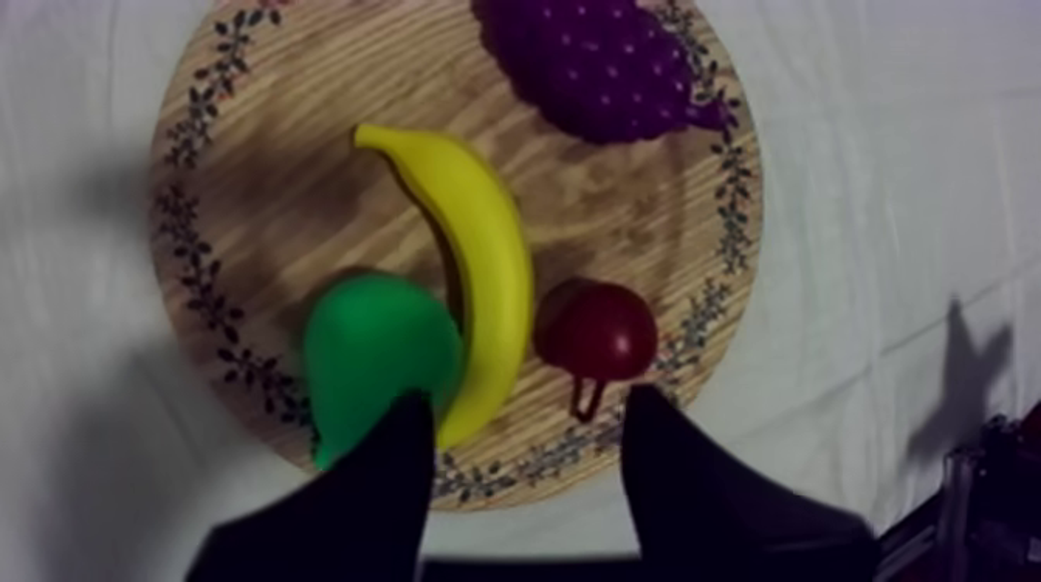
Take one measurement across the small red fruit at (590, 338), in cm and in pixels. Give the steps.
Physical size: about 5.4 cm
Edges: (556, 368), (639, 295)
Size in pixels = sqrt((639 - 556)^2 + (368 - 295)^2) = 111 px
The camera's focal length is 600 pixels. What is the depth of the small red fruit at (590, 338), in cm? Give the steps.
Depth = focal length * physical size / size in pixels = 600 * 5.4 / 111 = 29.2 cm
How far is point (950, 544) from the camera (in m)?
0.407
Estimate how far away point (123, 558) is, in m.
0.263
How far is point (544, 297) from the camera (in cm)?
30.8
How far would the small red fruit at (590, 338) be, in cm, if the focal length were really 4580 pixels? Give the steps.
Depth = focal length * physical size / size in pixels = 4580 * 5.4 / 111 = 222.8 cm
